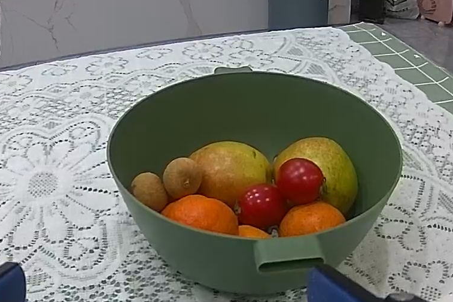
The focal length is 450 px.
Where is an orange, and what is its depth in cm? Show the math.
Position in the image: (196, 211)
Endpoints: (169, 203), (238, 222)
Size in pixels = sqrt((238 - 169)^2 + (222 - 203)^2) = 72 px
Physical size ≈ 4.2 cm
Distance = focal length * physical size / size in pixels = 450 * 4.2 / 72 = 26.2 cm
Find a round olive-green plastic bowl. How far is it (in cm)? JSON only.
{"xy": [265, 111], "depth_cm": 37.9}
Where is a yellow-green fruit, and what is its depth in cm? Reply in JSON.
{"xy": [339, 192], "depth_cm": 29.1}
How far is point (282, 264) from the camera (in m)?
0.207
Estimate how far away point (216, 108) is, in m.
0.379
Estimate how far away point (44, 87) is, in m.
0.589
